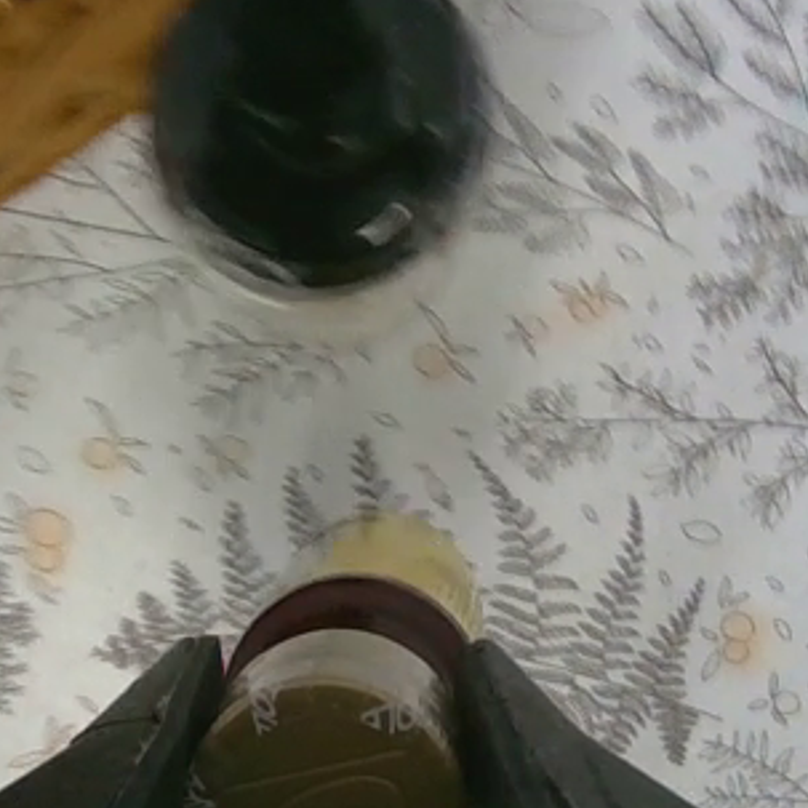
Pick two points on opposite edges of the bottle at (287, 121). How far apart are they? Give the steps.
Real span: about 5.3 cm
Edges: (156, 81), (475, 179)
Apparent span = sqrt((475 - 156)^2 + (179 - 81)^2) = 334 px
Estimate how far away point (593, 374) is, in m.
0.30
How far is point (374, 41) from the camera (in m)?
0.15
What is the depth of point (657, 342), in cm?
29.7
